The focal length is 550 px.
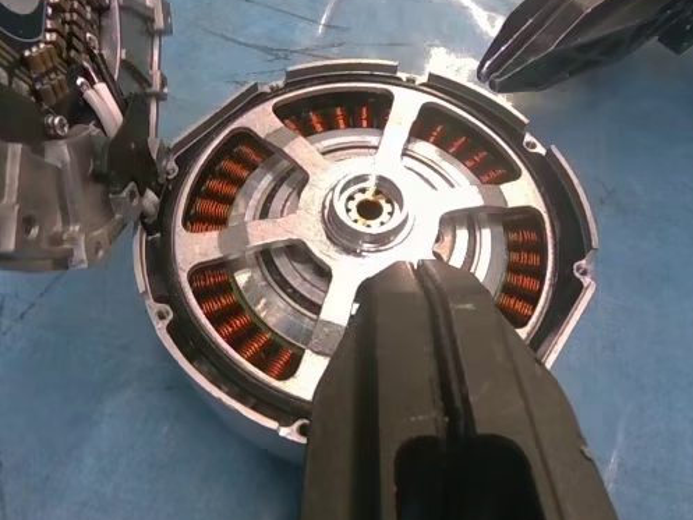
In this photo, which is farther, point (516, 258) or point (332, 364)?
point (516, 258)

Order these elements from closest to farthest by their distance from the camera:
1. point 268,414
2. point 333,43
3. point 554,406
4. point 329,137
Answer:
point 554,406 < point 268,414 < point 329,137 < point 333,43

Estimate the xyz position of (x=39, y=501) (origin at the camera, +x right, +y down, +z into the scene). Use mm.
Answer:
(-62, 49, 112)

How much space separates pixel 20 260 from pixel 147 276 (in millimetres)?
27

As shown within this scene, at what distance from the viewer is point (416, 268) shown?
0.321ft

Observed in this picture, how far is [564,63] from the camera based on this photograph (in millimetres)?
160

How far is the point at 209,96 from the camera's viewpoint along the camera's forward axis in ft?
0.585

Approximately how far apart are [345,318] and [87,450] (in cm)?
6.3

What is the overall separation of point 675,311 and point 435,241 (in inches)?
2.99

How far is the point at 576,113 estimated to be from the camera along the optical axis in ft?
0.603

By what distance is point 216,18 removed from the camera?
0.660ft

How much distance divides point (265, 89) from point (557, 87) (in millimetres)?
112

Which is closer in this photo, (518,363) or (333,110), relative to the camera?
(518,363)

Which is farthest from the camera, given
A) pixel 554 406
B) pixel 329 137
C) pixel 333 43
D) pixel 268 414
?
pixel 333 43

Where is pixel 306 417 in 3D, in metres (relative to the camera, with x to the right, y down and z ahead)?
(-0.007, 0.028, 0.100)

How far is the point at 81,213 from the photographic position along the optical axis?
9.4 centimetres

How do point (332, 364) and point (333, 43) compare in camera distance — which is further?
point (333, 43)

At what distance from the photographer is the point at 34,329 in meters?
0.132

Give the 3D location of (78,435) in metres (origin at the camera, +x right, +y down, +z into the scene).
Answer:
(-0.057, 0.038, 0.119)

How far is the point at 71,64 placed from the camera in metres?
0.103

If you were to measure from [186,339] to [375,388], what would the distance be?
0.053 meters

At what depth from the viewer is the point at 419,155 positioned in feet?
0.419

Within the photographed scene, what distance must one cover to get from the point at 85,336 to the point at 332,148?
73 millimetres
